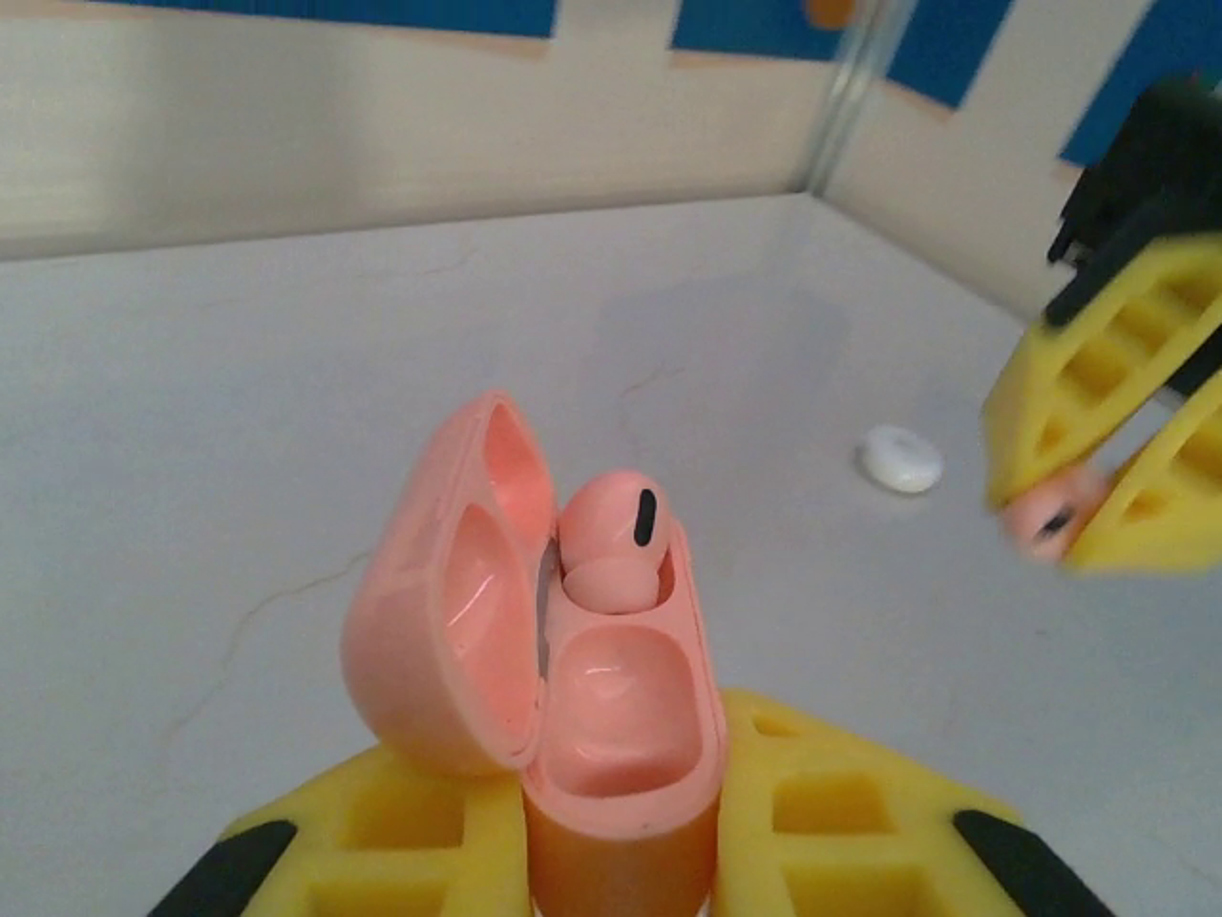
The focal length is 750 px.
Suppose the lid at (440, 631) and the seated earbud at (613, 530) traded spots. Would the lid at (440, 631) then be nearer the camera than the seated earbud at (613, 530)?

no

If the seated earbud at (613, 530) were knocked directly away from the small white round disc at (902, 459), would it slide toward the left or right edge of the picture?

left

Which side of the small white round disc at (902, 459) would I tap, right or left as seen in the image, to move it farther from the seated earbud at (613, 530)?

left

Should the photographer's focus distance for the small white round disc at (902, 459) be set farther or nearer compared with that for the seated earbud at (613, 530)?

farther

